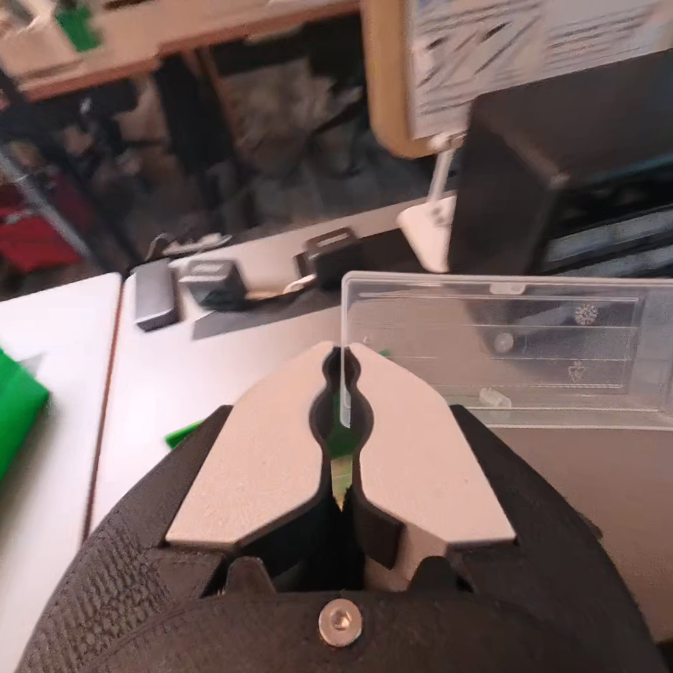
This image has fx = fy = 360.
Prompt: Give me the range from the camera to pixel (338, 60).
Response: 177 cm

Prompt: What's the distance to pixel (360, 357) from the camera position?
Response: 11 cm

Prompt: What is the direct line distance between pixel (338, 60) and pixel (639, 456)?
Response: 198 cm

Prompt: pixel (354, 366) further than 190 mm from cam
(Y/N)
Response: N

